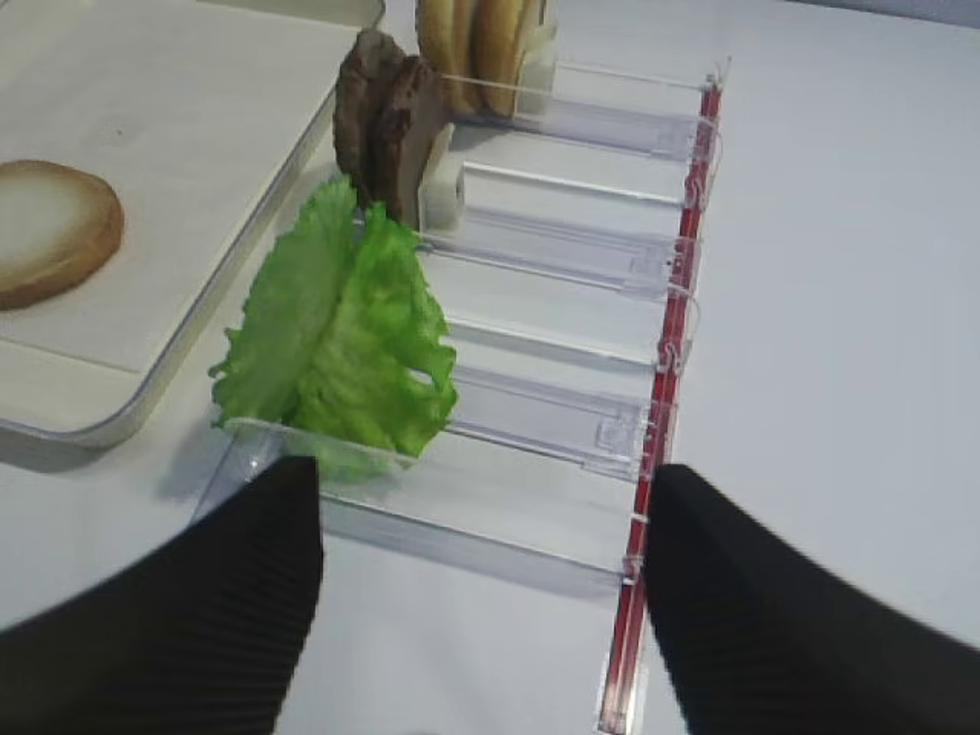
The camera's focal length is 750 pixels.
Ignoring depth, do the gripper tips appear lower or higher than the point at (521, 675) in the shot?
Higher

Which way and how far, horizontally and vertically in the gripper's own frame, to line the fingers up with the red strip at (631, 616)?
Right: 5.6 centimeters and down: 14.1 centimeters

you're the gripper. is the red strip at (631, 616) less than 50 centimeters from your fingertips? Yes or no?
Yes

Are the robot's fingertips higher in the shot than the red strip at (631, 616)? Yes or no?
Yes

